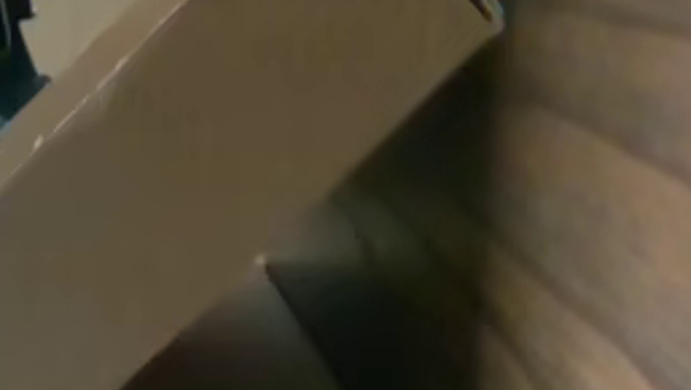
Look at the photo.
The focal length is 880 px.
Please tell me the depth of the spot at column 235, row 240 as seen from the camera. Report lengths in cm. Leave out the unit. 14.1
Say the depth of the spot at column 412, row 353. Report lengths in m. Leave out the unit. 0.188
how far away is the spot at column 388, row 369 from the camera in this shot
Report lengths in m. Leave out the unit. 0.203
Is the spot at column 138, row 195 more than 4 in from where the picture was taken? yes
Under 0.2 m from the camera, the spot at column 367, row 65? yes
